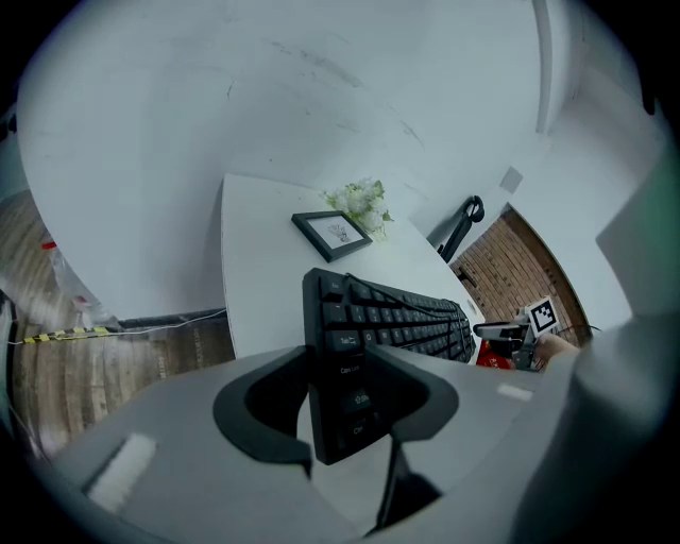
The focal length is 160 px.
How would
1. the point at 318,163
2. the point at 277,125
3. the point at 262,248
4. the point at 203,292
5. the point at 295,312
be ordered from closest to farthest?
the point at 295,312 < the point at 262,248 < the point at 277,125 < the point at 318,163 < the point at 203,292

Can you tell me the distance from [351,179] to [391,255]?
26.4 cm

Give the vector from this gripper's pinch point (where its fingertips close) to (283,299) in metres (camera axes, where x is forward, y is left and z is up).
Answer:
(0.070, 0.073, 0.020)

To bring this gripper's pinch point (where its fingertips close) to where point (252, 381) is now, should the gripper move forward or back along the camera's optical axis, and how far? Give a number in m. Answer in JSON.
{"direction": "back", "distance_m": 0.050}

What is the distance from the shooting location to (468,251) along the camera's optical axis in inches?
56.63

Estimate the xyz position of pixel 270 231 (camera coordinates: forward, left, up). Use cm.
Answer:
(23.8, 10.8, 6.2)

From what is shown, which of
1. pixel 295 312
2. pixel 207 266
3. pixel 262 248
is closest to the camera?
pixel 295 312

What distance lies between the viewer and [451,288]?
0.50 metres

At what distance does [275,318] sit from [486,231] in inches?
78.43

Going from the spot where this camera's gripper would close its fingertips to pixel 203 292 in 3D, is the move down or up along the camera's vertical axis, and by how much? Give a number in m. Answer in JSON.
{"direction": "down", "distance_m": 0.033}

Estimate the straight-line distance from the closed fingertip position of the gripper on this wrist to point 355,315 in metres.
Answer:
0.02

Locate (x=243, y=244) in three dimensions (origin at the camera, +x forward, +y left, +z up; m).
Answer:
(0.196, 0.128, 0.034)

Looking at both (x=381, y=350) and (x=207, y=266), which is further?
(x=207, y=266)

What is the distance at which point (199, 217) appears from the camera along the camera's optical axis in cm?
31.5

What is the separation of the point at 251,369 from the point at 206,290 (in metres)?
0.64

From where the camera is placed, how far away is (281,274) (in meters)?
0.20

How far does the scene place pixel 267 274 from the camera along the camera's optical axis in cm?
18.9

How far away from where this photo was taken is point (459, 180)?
2.281 ft

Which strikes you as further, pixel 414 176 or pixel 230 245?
pixel 414 176

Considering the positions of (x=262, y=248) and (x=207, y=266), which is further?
(x=207, y=266)

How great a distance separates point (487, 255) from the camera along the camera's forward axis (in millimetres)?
1296

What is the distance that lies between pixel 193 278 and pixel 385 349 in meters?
0.63

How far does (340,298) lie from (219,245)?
46.6 cm

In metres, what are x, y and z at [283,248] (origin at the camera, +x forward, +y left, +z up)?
(0.229, 0.083, 0.033)

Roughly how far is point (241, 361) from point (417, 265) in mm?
483

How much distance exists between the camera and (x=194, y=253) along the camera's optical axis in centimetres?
37.8

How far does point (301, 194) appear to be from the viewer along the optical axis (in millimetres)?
364
